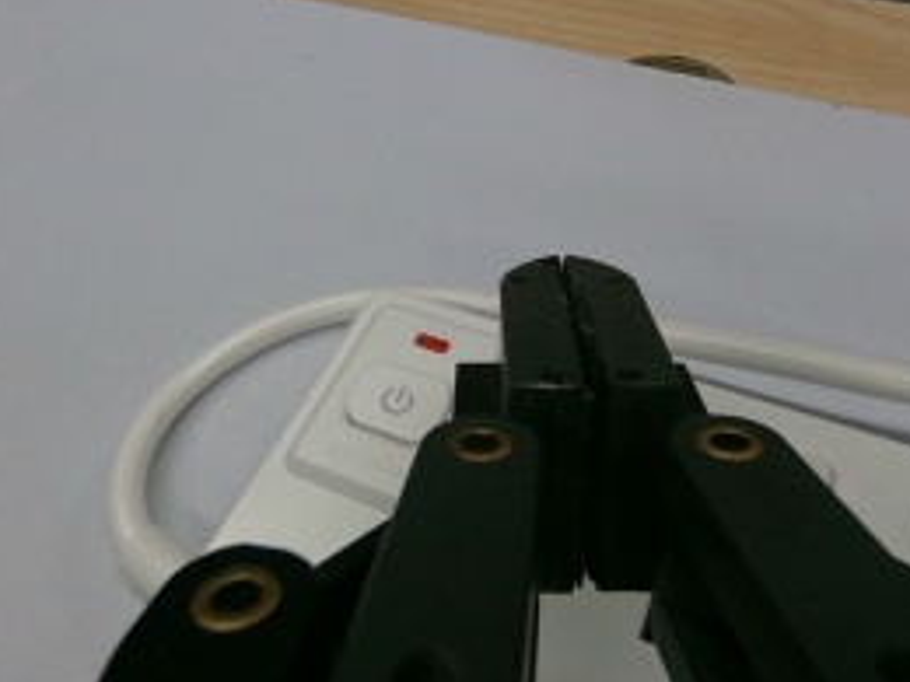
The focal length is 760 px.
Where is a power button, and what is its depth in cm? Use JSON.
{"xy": [397, 396], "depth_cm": 13.6}
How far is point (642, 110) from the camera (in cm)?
22.6
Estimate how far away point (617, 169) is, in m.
0.210
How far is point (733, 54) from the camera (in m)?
0.276
